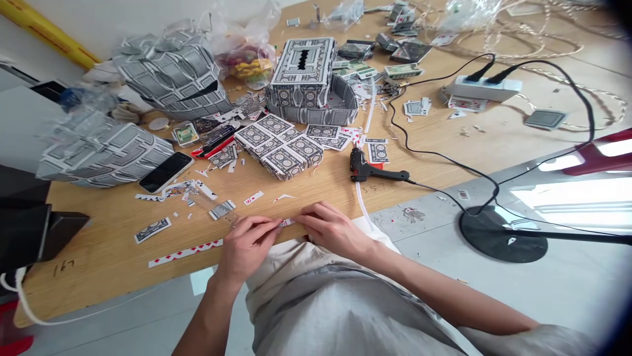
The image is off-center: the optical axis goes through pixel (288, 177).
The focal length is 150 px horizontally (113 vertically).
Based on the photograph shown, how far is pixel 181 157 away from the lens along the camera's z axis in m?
0.469

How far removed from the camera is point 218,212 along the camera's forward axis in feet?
1.138

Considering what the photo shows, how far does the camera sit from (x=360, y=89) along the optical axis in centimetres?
45.6

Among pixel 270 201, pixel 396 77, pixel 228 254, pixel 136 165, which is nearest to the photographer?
pixel 228 254

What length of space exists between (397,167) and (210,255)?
47.1 cm

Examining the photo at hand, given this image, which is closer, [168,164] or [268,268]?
[268,268]

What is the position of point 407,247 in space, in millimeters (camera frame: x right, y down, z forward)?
(698, 547, 910)

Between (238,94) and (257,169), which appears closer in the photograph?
(257,169)

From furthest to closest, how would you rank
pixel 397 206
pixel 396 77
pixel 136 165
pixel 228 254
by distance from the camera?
pixel 397 206
pixel 396 77
pixel 136 165
pixel 228 254

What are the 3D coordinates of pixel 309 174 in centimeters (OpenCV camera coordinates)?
(4.8, -0.9, 36.0)

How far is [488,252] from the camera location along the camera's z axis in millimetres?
874

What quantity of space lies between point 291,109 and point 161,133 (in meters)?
0.425

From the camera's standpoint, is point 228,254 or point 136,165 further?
point 136,165

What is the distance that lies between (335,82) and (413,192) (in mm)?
423

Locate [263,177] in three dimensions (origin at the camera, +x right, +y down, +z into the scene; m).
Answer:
(-0.060, 0.000, 0.376)

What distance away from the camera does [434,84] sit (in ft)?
1.401

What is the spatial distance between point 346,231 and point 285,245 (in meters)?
0.265

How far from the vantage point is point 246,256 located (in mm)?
248

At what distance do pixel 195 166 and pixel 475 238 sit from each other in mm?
1513

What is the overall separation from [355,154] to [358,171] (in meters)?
0.053

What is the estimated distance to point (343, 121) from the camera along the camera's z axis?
1.260 feet

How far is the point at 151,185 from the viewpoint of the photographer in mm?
472

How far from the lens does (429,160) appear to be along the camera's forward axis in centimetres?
34.2
